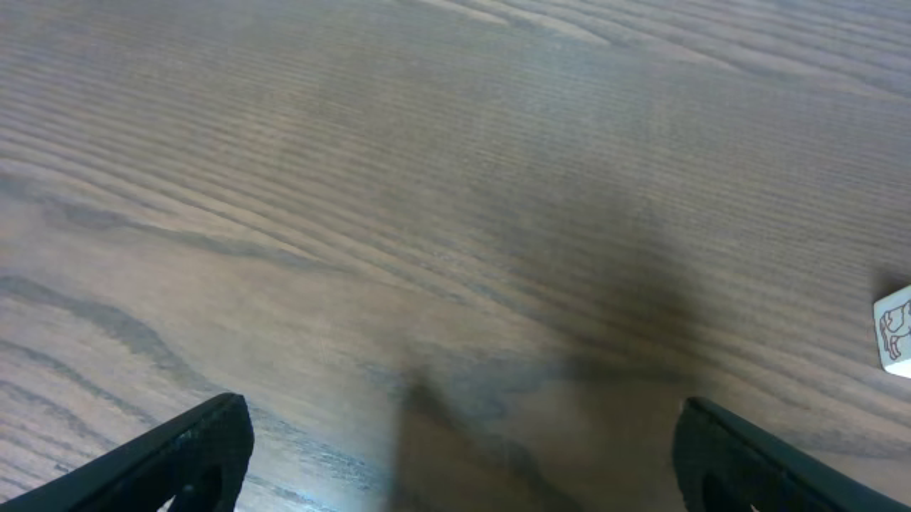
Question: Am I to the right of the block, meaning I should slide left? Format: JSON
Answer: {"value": false}

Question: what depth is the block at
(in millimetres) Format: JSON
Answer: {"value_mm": 181}

